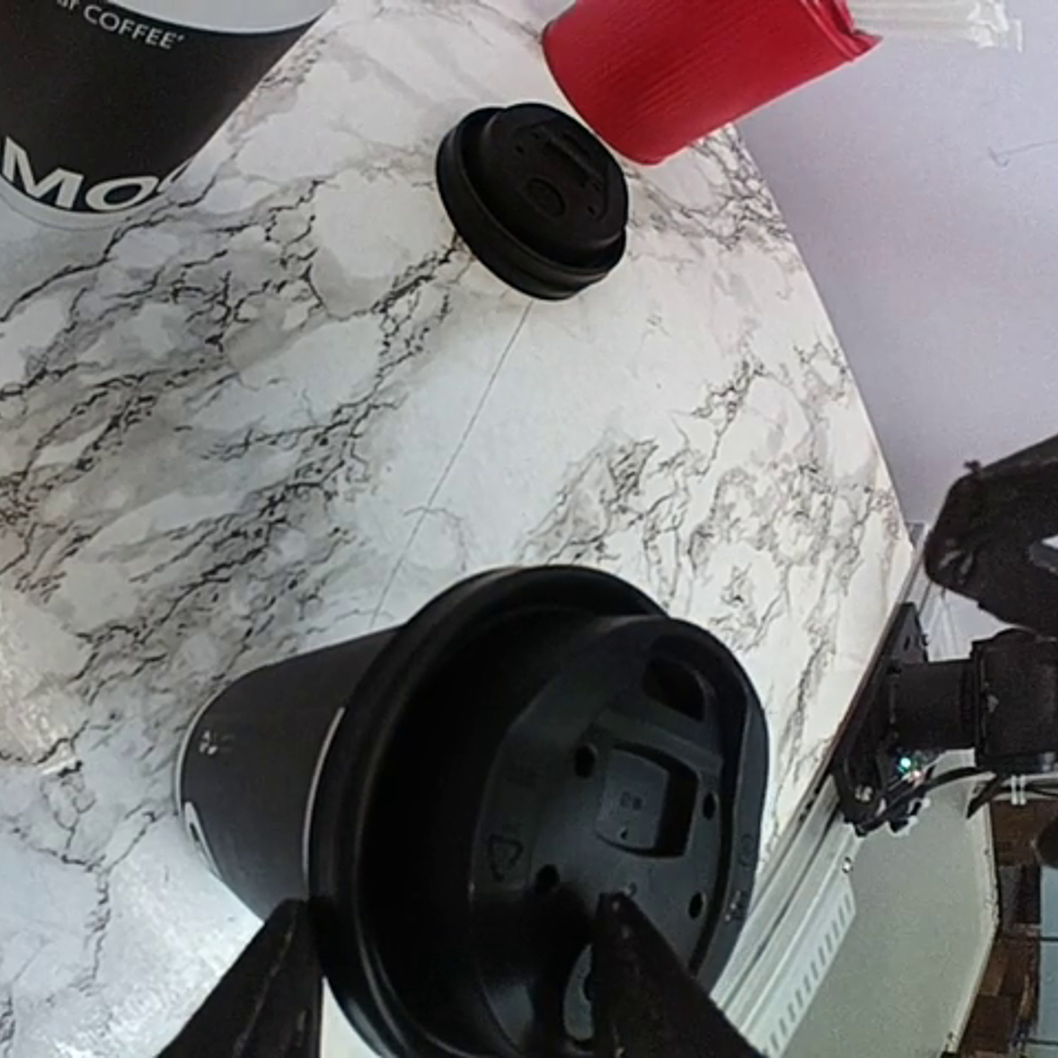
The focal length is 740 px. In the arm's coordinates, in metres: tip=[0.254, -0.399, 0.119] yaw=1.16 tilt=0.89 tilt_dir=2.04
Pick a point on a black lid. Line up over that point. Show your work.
Black lid: at (534, 197)
Spot straight below the gripper: (454, 930)
Error right in the image ≈ 0.106 m
Error up in the image ≈ 0.217 m
Image right, in the arm's axes = (cos(yaw), sin(yaw)) = (cos(1.16), sin(1.16)) = (0.399, 0.917)
Image up, in the arm's axes = (-sin(yaw), cos(yaw)) = (-0.917, 0.399)
Move = error right · image right + error up · image up = 0.106 · (0.399, 0.917) + 0.217 · (-0.917, 0.399) = (-0.157, 0.184) m
Target = tip + move = (0.254, -0.399) + (-0.157, 0.184) = (0.097, -0.215) m
Distance to move = √((-0.157)² + 0.184²) = 0.242 m
Already lined up (within 0.02 m)? 0.242 ≥ 0.02, so no
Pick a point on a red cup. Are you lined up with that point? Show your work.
Red cup: at (657, 76)
Spot straight below the gripper: (454, 930)
Error right in the image ≈ 0.179 m
Error up in the image ≈ 0.323 m
Image right, in the arm's axes = (cos(yaw), sin(yaw)) = (cos(1.16), sin(1.16)) = (0.399, 0.917)
Image up, in the arm's axes = (-sin(yaw), cos(yaw)) = (-0.917, 0.399)
Move = error right · image right + error up · image up = 0.179 · (0.399, 0.917) + 0.323 · (-0.917, 0.399) = (-0.225, 0.293) m
Target = tip + move = (0.254, -0.399) + (-0.225, 0.293) = (0.029, -0.106) m
Distance to move = √((-0.225)² + 0.293²) = 0.369 m
Lined up (within 0.02 m)? 0.369 ≥ 0.02, so no
